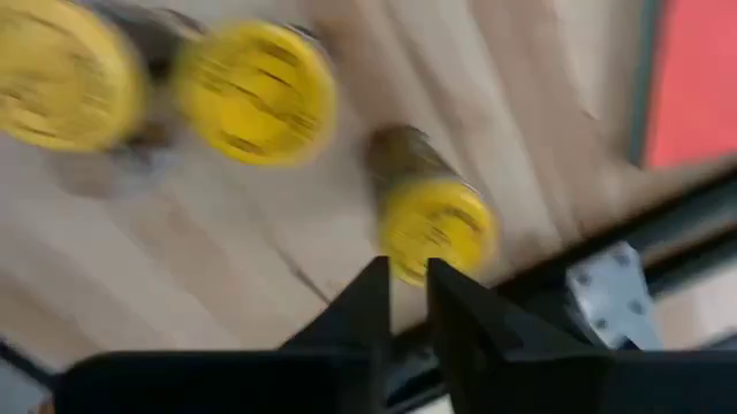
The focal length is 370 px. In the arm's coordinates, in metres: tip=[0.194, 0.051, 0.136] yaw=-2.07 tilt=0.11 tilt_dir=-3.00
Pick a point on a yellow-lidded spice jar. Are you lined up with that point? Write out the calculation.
Yellow-lidded spice jar: at (435, 219)
Spot straight below the gripper: (393, 204)
Offset right in the picture ≈ 0.017 m
Offset up in the picture ≈ -0.004 m
Picture right, in the arm's axes = (cos(yaw), sin(yaw)) = (cos(-2.07), sin(-2.07)) = (-0.479, -0.878)
Picture up, in the arm's axes = (-sin(yaw), cos(yaw)) = (0.878, -0.479)
Move = offset right · picture right + offset up · picture up = 0.017 · (-0.479, -0.878) + (-0.004) · (0.878, -0.479) = (-0.012, -0.013) m
New position = tip + move = (0.194, 0.051) + (-0.012, -0.013) = (0.182, 0.038) m
Distance to move = √((-0.012)² + (-0.013)²) = 0.018 m
Lined up (within 0.02 m)? 0.018 < 0.02, so yes
